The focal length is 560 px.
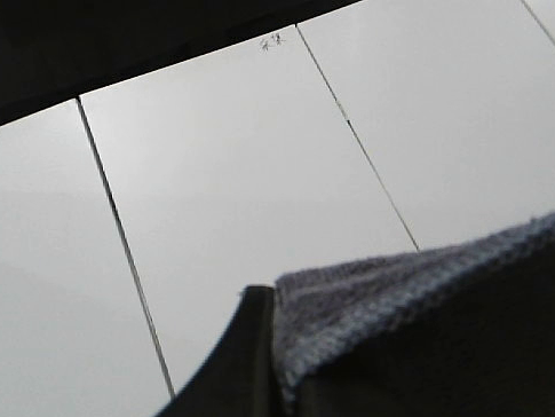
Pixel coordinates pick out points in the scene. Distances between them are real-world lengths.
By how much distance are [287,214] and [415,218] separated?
0.192 m

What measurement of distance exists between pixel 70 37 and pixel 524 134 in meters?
2.084

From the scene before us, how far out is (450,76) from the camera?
36.66 inches

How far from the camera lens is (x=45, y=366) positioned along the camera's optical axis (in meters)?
0.773

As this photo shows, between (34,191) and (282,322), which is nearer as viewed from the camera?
(282,322)

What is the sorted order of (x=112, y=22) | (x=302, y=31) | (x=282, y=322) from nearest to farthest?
(x=282, y=322) → (x=302, y=31) → (x=112, y=22)

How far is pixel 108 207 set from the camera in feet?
2.785

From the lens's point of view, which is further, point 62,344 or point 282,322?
point 62,344

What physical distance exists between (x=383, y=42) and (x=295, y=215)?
348 millimetres

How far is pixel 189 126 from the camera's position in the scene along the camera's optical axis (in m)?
0.894

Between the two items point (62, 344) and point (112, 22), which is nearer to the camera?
point (62, 344)

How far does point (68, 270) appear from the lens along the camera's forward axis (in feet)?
2.677

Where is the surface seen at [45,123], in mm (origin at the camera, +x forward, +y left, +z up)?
(895, 369, 136)

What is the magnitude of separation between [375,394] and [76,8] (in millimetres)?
2690

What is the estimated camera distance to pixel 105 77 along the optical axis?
2466 millimetres

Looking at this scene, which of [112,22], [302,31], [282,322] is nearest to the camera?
[282,322]

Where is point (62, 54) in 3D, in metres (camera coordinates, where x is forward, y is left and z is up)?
(2.398, 0.922, 0.660)

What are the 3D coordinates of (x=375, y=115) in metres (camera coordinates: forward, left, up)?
(0.905, -0.159, 0.151)

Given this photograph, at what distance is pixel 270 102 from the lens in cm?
91.1

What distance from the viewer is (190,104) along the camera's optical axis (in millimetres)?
908

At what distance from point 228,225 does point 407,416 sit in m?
0.771

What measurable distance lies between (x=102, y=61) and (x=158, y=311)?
6.313ft

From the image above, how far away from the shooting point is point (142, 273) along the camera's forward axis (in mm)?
815
